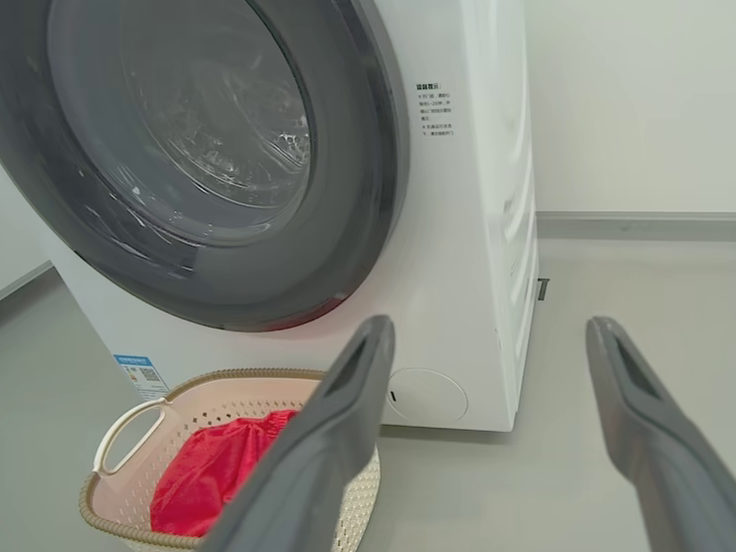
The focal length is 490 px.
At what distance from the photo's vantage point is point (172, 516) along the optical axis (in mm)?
528

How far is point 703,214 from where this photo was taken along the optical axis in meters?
0.889

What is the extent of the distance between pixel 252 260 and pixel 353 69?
0.791 feet

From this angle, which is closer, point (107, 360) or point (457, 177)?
point (457, 177)

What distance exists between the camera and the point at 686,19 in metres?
0.724

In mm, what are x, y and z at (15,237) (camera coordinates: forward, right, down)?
(1304, -802, -87)

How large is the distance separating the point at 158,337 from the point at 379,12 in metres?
0.512

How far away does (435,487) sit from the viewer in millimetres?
594

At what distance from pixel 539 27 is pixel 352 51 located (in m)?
0.612

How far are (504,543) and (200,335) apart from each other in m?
0.444

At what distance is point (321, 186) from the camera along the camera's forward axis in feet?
1.511

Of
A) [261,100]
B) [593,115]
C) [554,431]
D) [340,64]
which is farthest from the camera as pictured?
[593,115]

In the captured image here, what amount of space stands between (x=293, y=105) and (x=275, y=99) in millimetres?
20

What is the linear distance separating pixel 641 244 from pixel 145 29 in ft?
3.031

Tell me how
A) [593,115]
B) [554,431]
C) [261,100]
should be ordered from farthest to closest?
[593,115], [554,431], [261,100]

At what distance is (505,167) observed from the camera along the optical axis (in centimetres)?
54.0

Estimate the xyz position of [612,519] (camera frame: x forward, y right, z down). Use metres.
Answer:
(0.496, 0.263, 0.267)

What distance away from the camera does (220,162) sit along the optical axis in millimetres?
562

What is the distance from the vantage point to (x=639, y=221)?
1.052m

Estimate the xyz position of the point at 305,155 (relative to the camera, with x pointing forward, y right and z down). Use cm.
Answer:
(50.3, -5.8, -11.6)

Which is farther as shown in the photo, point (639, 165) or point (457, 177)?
point (639, 165)

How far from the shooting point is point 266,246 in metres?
0.534

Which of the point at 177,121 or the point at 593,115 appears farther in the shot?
the point at 593,115
